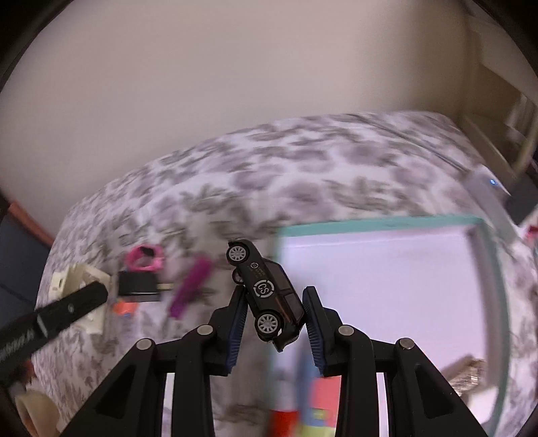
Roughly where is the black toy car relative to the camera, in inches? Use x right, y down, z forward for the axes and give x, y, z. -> 0.1, 1.3, 3.9
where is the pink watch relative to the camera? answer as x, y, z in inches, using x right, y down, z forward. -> -7.0, 0.8, 9.7
